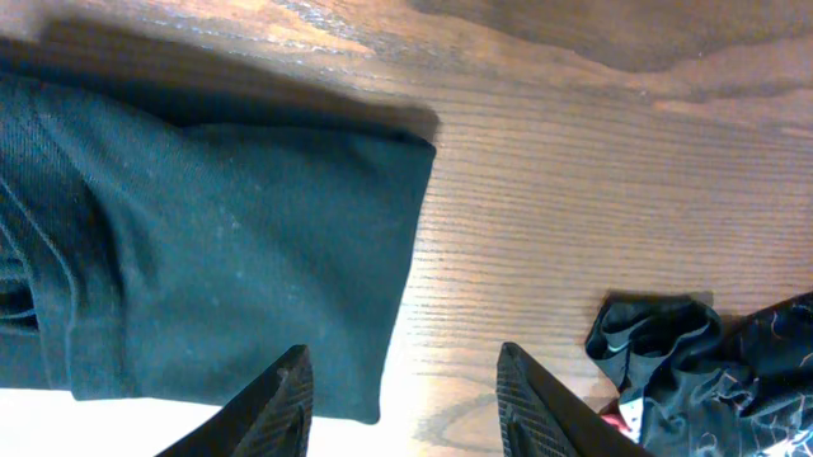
State the lateral offset of the black garment at column 207, row 239 with respect to the gripper tips. (Unit: mm) -> left: 84 mm
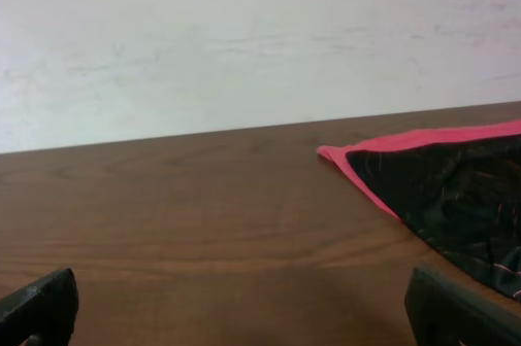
State the lateral offset of the garment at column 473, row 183 with respect to the gripper tips. (Unit: mm) -> right: 270 mm
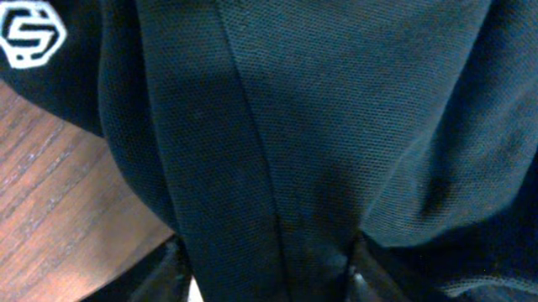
State the lateral offset of the garment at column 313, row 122 with respect to the gripper tips. (Unit: mm) -> right: 13 mm
